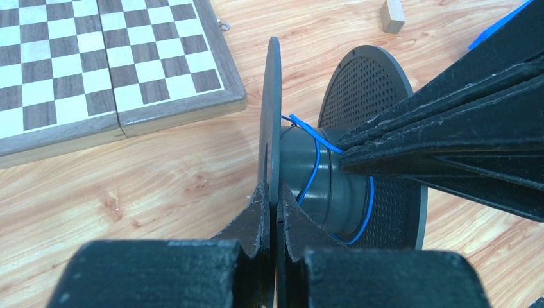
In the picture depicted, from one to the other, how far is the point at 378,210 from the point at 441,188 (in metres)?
0.056

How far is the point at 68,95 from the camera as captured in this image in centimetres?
30.0

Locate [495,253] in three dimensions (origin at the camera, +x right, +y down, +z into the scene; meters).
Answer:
(0.250, 0.110, 0.313)

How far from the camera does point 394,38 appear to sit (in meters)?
0.446

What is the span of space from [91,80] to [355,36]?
371 millimetres

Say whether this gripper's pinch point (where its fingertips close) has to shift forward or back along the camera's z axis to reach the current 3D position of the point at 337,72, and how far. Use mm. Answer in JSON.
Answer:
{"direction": "forward", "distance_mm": 77}

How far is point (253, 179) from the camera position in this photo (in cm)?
31.5

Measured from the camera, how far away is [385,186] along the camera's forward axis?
156mm

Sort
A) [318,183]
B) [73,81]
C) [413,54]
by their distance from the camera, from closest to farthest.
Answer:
[318,183], [73,81], [413,54]

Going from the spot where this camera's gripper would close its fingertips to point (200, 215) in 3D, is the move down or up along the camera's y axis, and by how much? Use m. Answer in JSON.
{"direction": "down", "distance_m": 0.045}

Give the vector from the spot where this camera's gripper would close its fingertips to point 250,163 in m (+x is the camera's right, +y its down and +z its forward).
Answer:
(-0.029, -0.010, 0.173)

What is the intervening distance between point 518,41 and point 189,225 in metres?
0.281

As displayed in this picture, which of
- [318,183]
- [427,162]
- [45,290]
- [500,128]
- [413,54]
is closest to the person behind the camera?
[500,128]

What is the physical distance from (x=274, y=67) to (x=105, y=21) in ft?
1.094

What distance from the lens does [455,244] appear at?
12.26 inches

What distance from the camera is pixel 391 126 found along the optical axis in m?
0.098

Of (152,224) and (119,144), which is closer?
(152,224)

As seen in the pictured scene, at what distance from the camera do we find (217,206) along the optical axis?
0.296m

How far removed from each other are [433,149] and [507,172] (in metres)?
0.026

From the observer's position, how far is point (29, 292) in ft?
0.799

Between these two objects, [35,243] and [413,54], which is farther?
[413,54]

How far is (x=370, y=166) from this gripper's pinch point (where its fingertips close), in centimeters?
5.7

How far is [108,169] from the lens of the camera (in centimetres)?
29.8

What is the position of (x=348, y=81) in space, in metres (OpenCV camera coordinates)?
(0.053, -0.057, 0.207)

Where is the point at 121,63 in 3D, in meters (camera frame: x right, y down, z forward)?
(-0.185, -0.111, 0.327)

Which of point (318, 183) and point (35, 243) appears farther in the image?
point (35, 243)

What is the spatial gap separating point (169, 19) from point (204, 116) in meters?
0.151
